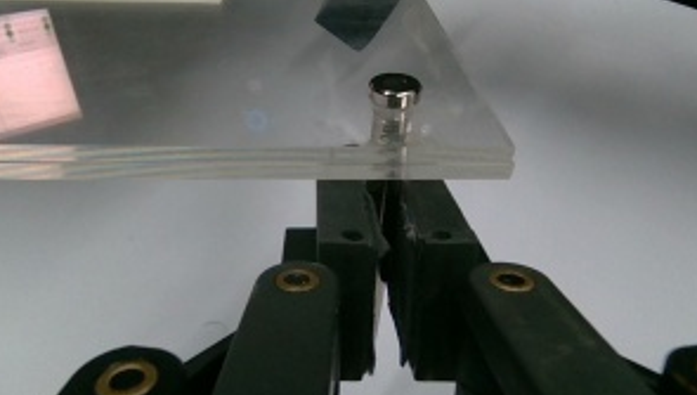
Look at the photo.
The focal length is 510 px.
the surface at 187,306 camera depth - 0.15m
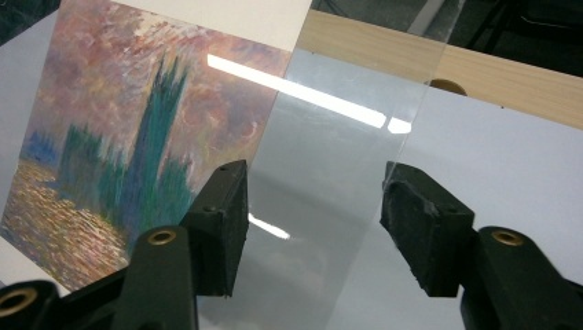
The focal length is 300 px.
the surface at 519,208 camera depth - 0.23m
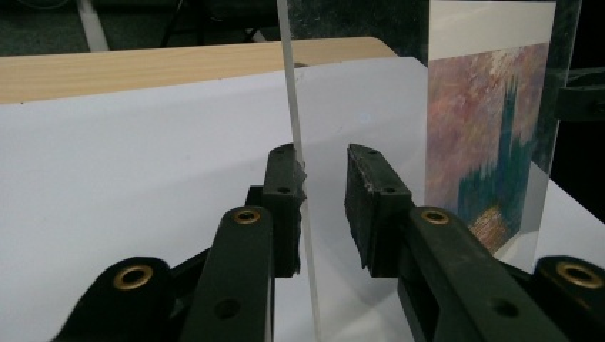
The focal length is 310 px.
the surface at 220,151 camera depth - 0.32m
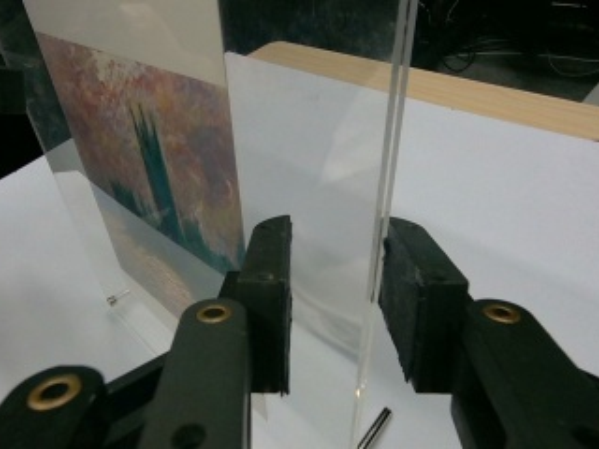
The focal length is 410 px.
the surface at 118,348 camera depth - 0.31m
